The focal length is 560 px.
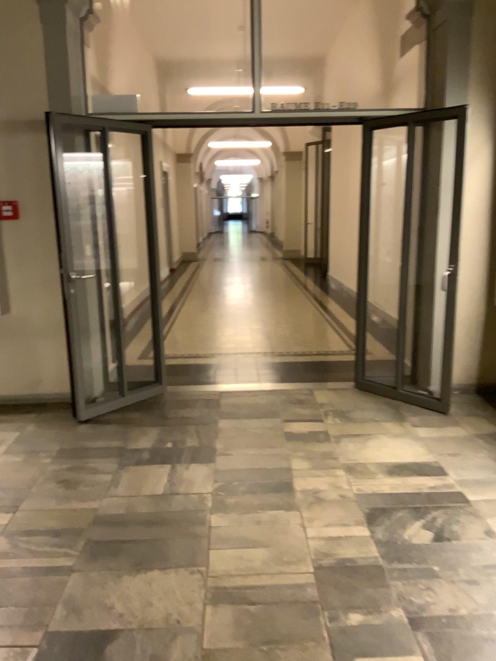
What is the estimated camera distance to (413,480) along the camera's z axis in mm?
3047

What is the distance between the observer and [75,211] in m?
3.89

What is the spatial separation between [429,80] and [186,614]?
3821mm

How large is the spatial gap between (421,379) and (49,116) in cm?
337

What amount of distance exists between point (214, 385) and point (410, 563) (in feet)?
8.19

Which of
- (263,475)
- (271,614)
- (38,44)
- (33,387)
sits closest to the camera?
(271,614)

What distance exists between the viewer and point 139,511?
9.13 feet

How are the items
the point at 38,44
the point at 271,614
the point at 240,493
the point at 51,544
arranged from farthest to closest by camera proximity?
the point at 38,44 > the point at 240,493 > the point at 51,544 > the point at 271,614

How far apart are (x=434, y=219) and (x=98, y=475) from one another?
9.72 feet

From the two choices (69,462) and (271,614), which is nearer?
(271,614)

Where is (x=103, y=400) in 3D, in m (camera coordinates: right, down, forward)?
(-1.09, 0.59, 4.22)

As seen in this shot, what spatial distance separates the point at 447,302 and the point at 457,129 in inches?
49.8

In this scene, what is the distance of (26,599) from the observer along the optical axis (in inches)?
86.2

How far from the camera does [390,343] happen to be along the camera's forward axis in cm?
487

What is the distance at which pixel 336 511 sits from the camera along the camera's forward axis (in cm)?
275

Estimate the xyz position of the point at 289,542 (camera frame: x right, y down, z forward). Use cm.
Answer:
(19, 99, 251)

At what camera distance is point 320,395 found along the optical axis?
14.4ft

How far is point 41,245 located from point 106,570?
2622 mm

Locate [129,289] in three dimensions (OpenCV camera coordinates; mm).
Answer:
(-998, -288, 4703)

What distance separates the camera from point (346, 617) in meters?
2.06

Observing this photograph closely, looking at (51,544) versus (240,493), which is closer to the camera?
(51,544)

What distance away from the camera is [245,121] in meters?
4.28

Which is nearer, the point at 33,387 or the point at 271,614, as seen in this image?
the point at 271,614
